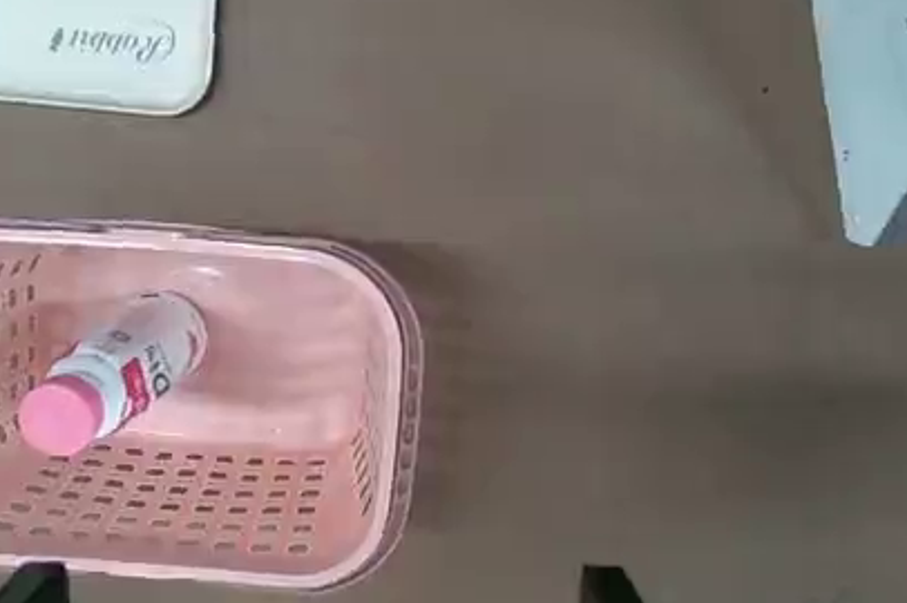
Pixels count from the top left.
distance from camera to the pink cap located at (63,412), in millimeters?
433 mm, roughly.

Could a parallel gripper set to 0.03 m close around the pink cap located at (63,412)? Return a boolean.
False

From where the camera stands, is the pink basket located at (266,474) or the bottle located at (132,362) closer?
The bottle is nearer.

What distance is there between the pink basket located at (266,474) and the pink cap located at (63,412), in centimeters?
20.3 cm or so.

